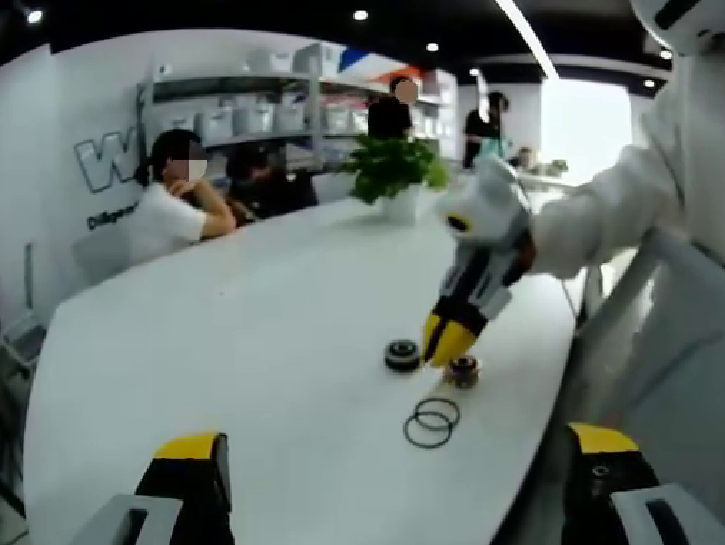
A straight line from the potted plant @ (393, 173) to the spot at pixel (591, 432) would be 0.89m long.
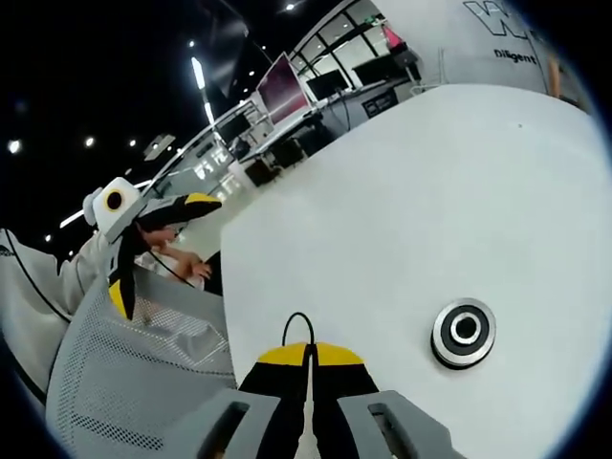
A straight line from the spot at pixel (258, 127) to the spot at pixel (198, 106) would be 1.41m long.
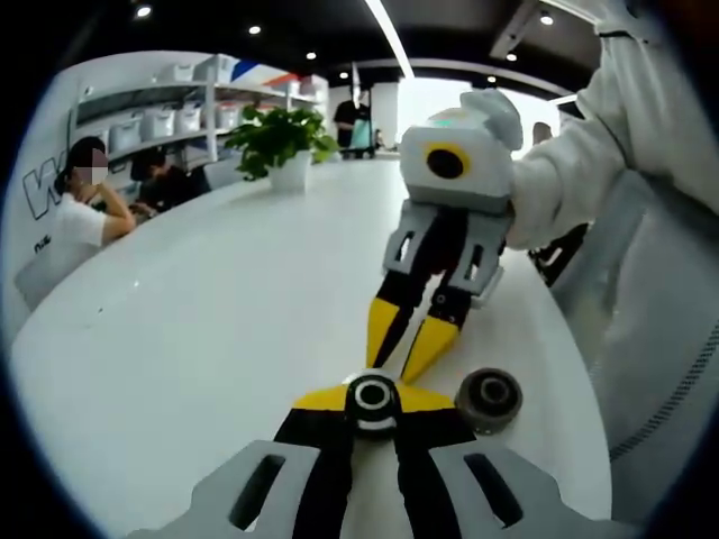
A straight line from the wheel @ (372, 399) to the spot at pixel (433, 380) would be 0.05m long.
